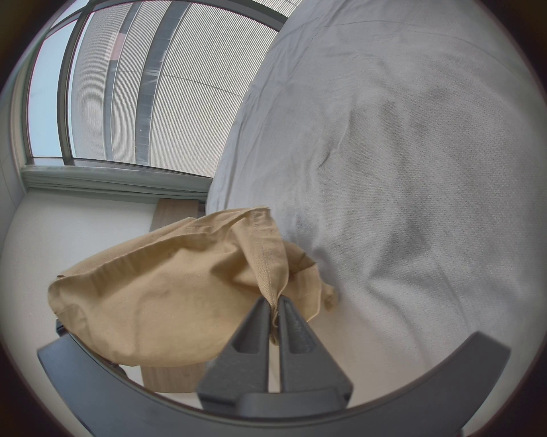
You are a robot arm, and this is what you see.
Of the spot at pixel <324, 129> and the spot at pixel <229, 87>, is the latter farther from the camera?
yes
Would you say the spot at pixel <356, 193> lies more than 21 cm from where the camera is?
no
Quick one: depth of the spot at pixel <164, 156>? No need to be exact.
104 cm
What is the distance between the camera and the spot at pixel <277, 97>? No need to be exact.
34 cm
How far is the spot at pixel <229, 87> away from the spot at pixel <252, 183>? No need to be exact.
96 cm
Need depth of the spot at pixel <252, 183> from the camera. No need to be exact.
40 cm
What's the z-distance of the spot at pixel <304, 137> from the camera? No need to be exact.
23 cm
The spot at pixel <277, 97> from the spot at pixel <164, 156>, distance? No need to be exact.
121 cm
